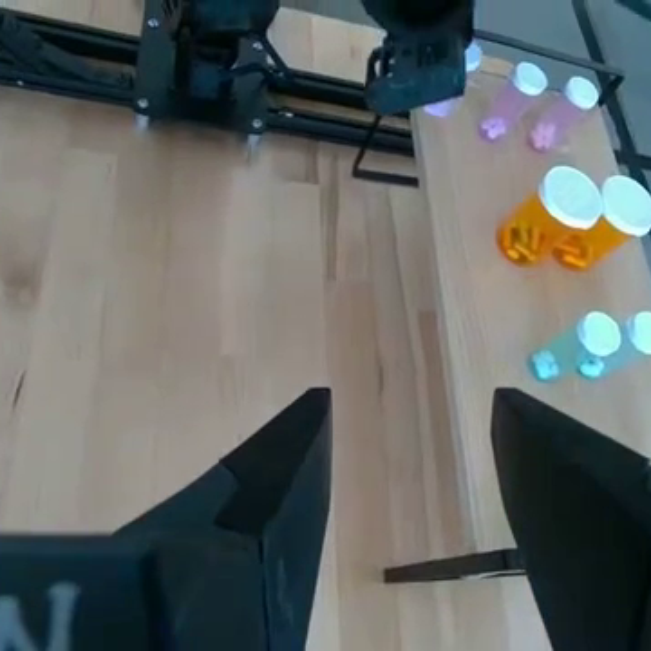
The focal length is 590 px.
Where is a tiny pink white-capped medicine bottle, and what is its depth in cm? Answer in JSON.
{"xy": [523, 87], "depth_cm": 44.1}
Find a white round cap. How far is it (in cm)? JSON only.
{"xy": [648, 333], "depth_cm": 36.8}
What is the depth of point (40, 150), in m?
0.516
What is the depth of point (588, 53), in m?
2.470
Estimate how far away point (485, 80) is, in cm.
52.0
